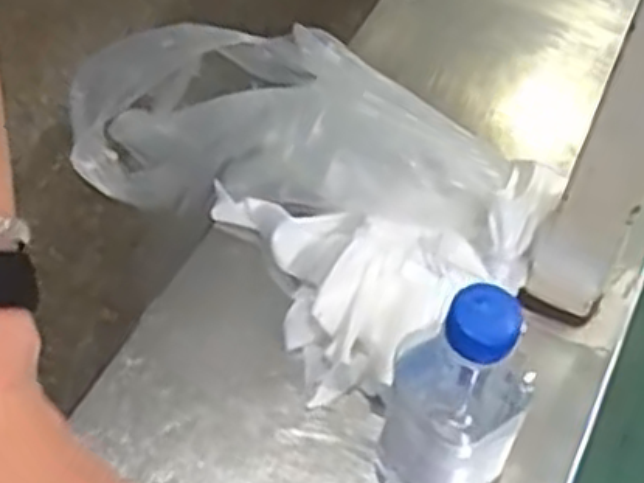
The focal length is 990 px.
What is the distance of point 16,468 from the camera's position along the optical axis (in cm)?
36.6

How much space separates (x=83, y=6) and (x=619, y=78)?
1478mm

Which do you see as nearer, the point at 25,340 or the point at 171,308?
the point at 25,340

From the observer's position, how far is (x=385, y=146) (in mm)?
594

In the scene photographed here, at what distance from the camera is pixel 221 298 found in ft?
2.08

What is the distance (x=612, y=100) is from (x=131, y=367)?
0.31m

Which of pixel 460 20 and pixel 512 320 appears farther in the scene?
pixel 460 20

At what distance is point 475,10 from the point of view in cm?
80.8

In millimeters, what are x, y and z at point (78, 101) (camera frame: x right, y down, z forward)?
(-199, -114, 807)

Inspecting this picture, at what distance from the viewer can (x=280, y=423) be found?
0.57 m

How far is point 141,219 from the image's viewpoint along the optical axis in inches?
58.34

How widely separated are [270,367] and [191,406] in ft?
0.17

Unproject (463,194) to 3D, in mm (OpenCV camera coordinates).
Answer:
(86, -28, 604)

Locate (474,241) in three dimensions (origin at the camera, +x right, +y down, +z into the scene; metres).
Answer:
(0.094, 0.000, 0.615)

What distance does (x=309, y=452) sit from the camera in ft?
1.83

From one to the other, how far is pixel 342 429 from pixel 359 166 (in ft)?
0.52

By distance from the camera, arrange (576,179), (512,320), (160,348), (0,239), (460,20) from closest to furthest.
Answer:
(0,239) < (512,320) < (576,179) < (160,348) < (460,20)

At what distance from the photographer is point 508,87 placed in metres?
0.81

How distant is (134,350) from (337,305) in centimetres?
12.6

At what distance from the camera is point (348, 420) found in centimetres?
57.5

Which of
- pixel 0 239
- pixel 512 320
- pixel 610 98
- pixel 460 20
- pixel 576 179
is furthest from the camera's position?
pixel 460 20

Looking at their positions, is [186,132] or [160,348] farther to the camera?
[186,132]

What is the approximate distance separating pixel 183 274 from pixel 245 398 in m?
0.10
